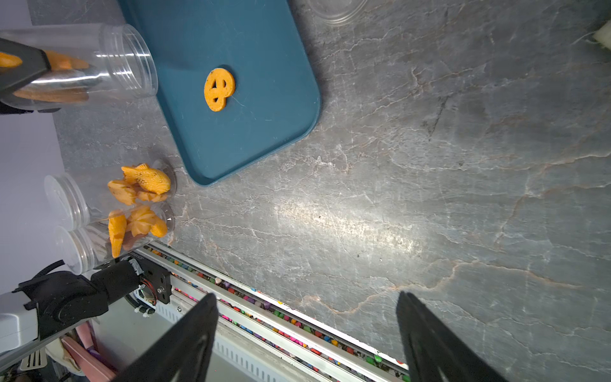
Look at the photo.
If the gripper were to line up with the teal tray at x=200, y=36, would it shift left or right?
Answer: Left.
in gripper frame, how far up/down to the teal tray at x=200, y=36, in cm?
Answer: 12.3 cm up.
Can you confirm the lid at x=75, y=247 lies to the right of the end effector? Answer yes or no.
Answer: No.
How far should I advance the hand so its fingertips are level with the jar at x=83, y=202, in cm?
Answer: 14.9 cm.
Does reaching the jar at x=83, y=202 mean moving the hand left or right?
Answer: Left.
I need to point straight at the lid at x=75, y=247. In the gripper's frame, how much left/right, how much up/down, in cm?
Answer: 28.3 cm left; 9.0 cm down.
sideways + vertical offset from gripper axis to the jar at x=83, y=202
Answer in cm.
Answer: 26.1 cm left; 3.9 cm down.
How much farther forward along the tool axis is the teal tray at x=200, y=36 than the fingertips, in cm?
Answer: 24.5 cm.
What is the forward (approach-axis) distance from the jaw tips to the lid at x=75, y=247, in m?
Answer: 0.136 m.
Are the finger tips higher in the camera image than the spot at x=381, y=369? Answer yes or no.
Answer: Yes.
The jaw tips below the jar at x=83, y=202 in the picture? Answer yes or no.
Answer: Yes.
